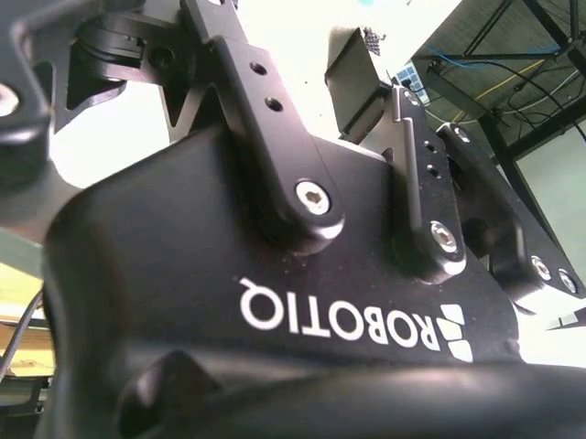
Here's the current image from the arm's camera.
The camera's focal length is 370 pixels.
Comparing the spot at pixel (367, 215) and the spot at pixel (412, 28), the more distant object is the spot at pixel (412, 28).
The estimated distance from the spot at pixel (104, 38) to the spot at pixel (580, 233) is 1851 millimetres.
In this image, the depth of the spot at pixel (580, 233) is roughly 1471 millimetres.
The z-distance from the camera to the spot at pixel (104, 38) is 111 millimetres.
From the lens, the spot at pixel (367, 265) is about 84 millimetres away.
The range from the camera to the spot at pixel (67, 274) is 61 millimetres.
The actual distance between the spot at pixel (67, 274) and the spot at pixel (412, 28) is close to 438 millimetres.
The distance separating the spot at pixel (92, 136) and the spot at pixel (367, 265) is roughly 502 millimetres.
